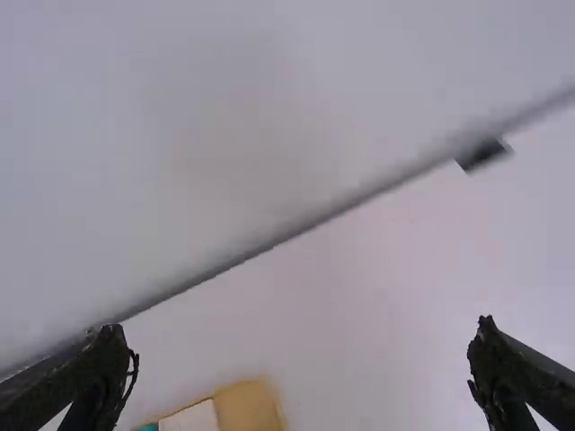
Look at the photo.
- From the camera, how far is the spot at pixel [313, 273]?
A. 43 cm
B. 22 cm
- A
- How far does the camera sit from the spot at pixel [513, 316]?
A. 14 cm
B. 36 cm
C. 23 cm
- B
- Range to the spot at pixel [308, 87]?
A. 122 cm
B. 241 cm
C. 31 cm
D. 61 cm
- C
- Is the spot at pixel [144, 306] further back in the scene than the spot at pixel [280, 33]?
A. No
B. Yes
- B
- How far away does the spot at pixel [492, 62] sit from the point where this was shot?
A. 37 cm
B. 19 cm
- A
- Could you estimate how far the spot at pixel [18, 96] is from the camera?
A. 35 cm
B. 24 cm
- B
